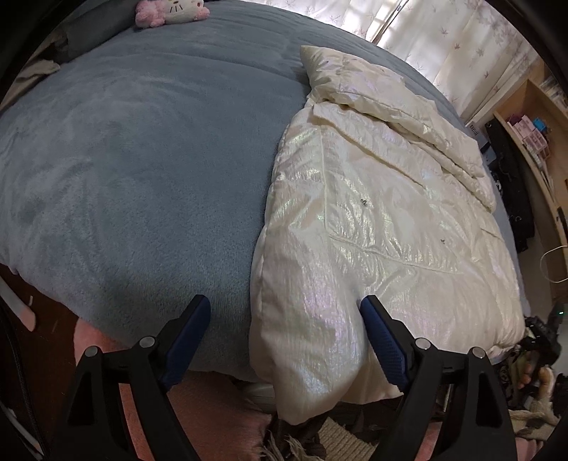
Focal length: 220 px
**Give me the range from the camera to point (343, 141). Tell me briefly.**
The range from the camera to point (343, 141) is 7.5 in.

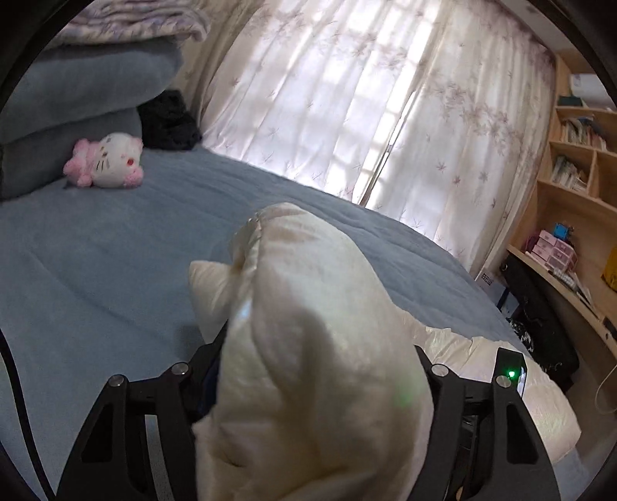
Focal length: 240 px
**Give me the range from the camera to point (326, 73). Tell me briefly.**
The range from the camera to point (326, 73) is 36.6 in.

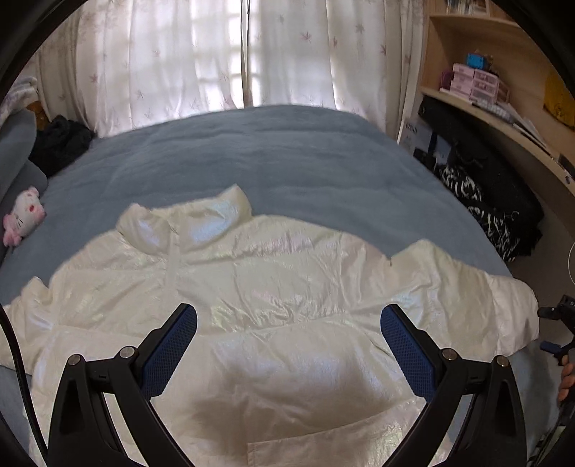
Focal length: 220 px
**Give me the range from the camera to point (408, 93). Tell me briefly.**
The range from the camera to point (408, 93) is 32.5 in.

